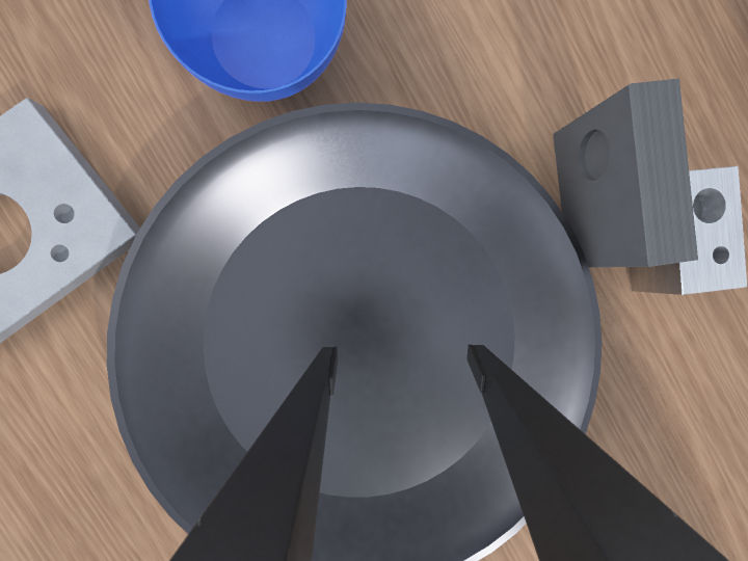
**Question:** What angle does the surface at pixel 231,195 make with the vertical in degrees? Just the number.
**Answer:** 54

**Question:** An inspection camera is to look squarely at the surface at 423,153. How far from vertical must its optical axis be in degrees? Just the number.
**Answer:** 37

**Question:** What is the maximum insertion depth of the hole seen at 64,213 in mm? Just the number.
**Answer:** 5

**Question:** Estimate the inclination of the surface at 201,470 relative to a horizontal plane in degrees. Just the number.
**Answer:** 36

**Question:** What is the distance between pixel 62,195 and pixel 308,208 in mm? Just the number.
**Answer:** 131

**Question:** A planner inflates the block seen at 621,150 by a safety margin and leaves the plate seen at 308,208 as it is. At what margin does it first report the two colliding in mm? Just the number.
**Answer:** 5

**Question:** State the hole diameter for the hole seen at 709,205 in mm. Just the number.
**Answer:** 19

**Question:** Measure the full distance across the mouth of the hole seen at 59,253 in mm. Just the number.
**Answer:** 10

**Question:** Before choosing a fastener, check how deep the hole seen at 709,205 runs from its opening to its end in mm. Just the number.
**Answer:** 14

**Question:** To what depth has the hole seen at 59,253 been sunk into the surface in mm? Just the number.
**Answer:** 5

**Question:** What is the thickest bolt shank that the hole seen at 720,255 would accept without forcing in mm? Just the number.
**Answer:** 10

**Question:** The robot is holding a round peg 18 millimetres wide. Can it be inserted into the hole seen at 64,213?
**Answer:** No.

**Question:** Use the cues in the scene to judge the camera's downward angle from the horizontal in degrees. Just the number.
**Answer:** 85

